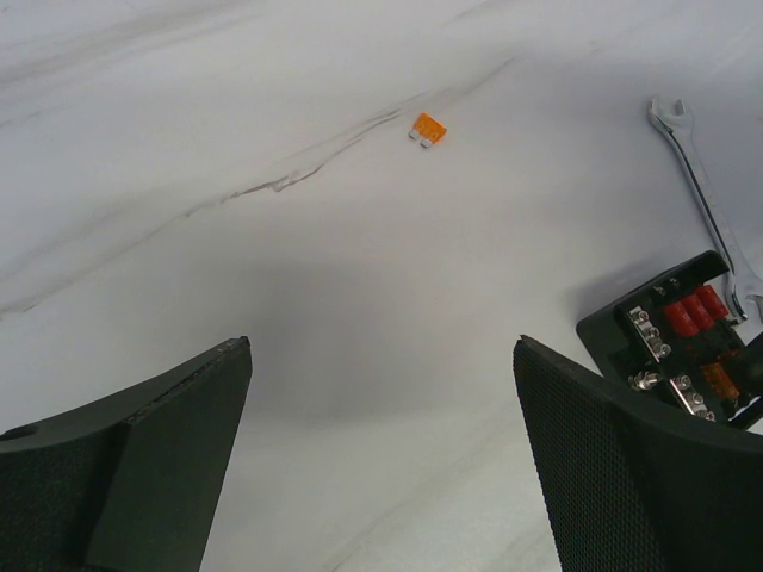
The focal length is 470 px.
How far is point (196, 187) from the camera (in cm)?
24.9
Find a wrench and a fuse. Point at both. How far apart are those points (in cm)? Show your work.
Wrench: pixel (676, 125), depth ≈ 33.0 cm
Fuse: pixel (676, 315), depth ≈ 24.4 cm
Offset across the image ≈ 14.1 cm
Depth offset = 33.0 - 24.4 = 8.6 cm
Straight-line distance = √(offset across the image² + depth offset²) = √(14.1² + 8.6²) = 16.5 cm
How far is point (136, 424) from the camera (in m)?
0.084
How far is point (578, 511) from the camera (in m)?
0.101
